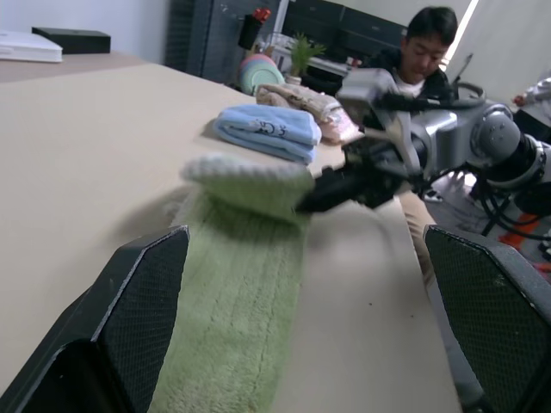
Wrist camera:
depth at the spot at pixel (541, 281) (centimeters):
6.4
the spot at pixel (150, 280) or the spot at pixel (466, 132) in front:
spot at pixel (150, 280)
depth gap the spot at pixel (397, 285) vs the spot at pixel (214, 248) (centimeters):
4.2
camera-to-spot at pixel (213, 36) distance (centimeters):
115.9
